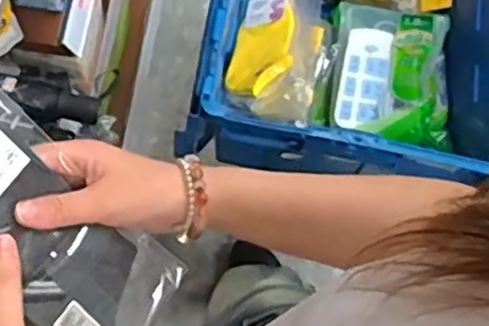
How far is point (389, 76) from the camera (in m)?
1.06
